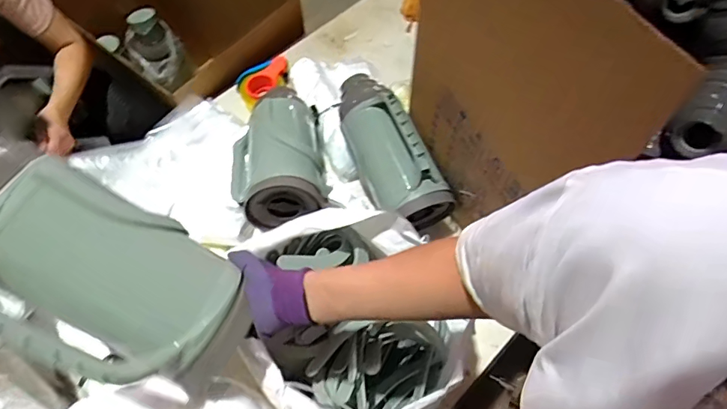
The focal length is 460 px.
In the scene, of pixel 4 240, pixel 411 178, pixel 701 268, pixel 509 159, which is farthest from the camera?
pixel 411 178

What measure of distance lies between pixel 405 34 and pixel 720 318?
1.31 metres

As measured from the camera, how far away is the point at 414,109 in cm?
132.3

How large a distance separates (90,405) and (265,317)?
0.31 meters

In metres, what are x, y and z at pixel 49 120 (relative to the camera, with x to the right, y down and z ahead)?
(-0.714, -0.190, 1.051)

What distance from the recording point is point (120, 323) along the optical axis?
55.1 cm

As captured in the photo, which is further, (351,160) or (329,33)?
(329,33)

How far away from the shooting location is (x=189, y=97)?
1249 mm

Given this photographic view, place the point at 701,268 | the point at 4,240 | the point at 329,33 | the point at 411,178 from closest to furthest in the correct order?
the point at 701,268, the point at 4,240, the point at 411,178, the point at 329,33

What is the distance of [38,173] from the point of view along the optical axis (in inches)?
19.16

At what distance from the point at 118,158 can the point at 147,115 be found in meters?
0.19

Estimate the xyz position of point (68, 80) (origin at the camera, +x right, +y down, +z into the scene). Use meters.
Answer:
(-0.711, -0.299, 1.115)

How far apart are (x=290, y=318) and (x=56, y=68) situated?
1021mm

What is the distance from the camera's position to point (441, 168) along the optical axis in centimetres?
103.7

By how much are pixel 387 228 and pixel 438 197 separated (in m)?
0.24

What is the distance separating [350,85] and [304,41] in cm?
34.4

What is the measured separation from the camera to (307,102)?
1.22 meters

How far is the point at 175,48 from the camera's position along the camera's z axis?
179.9 cm

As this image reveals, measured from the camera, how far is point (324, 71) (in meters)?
1.30

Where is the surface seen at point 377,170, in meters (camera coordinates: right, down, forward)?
(0.031, -0.077, 1.048)

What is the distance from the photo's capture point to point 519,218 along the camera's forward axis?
0.34 metres

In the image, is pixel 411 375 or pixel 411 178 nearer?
pixel 411 375

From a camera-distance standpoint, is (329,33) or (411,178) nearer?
(411,178)
